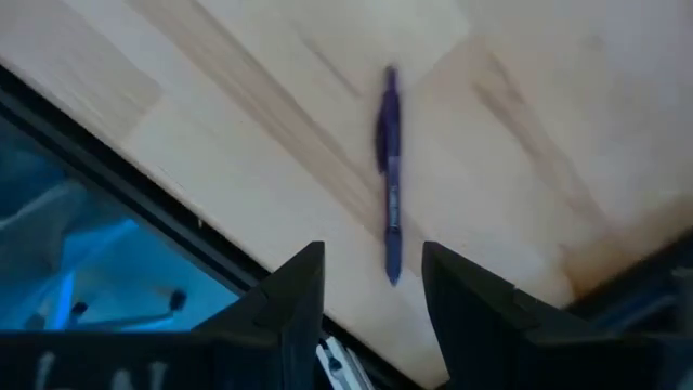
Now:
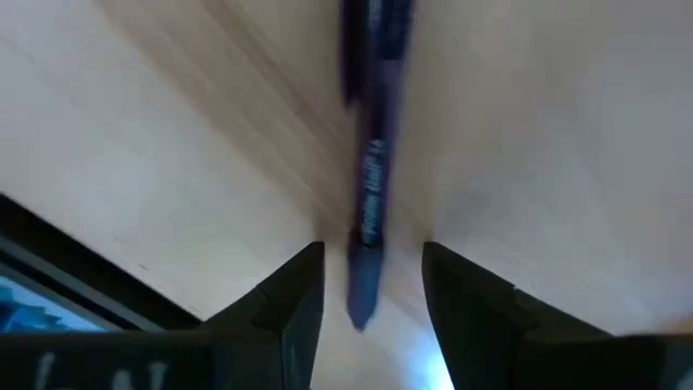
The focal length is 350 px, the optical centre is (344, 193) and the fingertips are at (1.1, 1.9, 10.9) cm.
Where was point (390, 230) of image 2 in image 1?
[403, 224]
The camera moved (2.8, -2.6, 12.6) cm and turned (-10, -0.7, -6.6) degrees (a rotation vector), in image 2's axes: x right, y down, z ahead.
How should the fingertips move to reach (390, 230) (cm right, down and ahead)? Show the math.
Same point in image 1: (403, 224)
Lens distortion: small
With the camera's turn undone = (403, 224) rotated by (10, 0.7, 6.6) degrees = (407, 170)
Shift in y = 170 - 230 = -60 px
Pixels from centre = 170 - 193 = -23 px
Depth = (focal length · move down - pixels from centre · move ahead) / shift = (350 · (-2.6) - (-23) · 12.6) / (-60) = (-910 - (-289.8)) / (-60) = -620.2 / (-60) = 10.3 cm
Right of the camera = (x - centre x) · depth / focal length = (390 - 344) · 10.3 / 350 = 1.4 cm
Down from the camera = (y - centre y) · depth / focal length = (230 - 193) · 10.3 / 350 = 1.1 cm
Offset = (right, down, depth) - fingertips = (1.4, 1.1, 10.3) - (1.1, 1.9, 10.9) = (0.3, -0.8, -0.6) cm
Would closing now pinch that exact spot? yes
